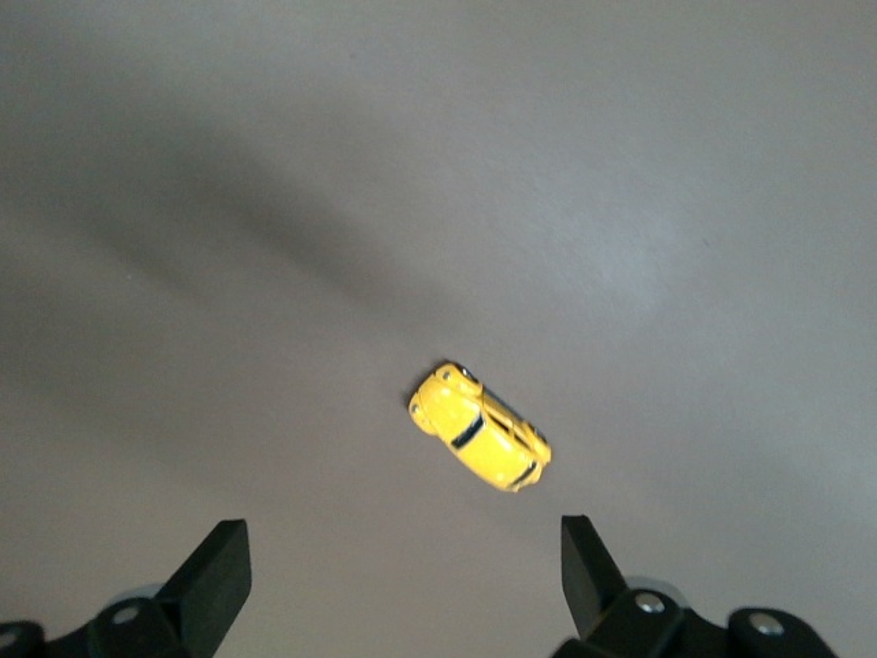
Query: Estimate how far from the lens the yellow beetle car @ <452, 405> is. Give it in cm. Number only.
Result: 34
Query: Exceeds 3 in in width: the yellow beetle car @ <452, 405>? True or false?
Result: False.
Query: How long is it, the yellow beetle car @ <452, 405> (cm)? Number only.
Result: 10
